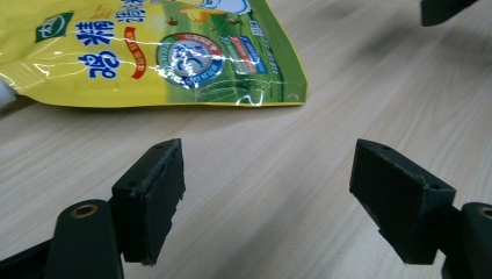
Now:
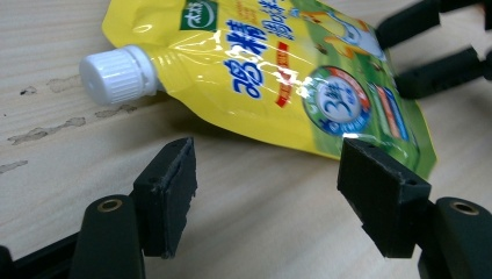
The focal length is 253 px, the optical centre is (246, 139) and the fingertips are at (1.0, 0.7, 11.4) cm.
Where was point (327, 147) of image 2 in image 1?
[182, 97]
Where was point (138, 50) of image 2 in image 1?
out of view
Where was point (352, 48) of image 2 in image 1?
[208, 11]
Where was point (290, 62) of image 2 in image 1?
[138, 40]
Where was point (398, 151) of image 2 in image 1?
[258, 84]
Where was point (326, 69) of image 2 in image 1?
[174, 36]
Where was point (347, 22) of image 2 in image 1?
out of view
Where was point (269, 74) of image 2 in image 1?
[121, 55]
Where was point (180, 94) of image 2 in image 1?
[32, 92]
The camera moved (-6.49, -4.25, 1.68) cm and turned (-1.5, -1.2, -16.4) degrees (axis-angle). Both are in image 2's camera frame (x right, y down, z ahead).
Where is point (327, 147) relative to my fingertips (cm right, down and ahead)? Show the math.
Match in image 1: (182, 97)
Lens distortion: small
Without the rotation = (182, 97) rotated by (1.5, 1.2, 16.4) degrees = (203, 75)
Disparity in x = 203 − 327 = -124 px
Pixels from centre = 203 − 246 = -43 px
Depth = (focal length × move right − pixels from centre × move ahead) / disparity = (253 × (-6.49) − (-43) × 1.68) / (-124) = (-1641.97 − (-72.24)) / (-124) = -1569.73 / (-124) = 12.7 cm
Right of the camera = (x − centre x) × depth / focal length = (327 − 246) × 12.7 / 253 = 4.1 cm
Down from the camera = (y − centre y) × depth / focal length = (147 − 139) × 12.7 / 253 = 0.4 cm
Offset = (right, down, depth) − fingertips = (4.1, 0.4, 12.7) − (1.0, 0.7, 11.4) = (3.1, -0.3, 1.3) cm
If I closed now, would that point be between the fingertips? maybe
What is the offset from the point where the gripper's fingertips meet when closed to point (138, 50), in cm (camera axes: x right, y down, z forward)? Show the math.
Match in image 1: out of view, so can't triangulate
Depth ≈ 11.2 cm
Right of the camera = (x − centre x) × depth / focal length = (138 − 246) × 11.2 / 253 = -4.8 cm
Down from the camera = (y − centre y) × depth / focal length = (50 − 139) × 11.2 / 253 = -3.9 cm
Offset = (right, down, depth) − fingertips = (-4.8, -3.9, 11.2) − (1.0, 0.7, 11.4) = (-5.8, -4.6, -0.2) cm
If I closed now, would that point be between the fingertips? no
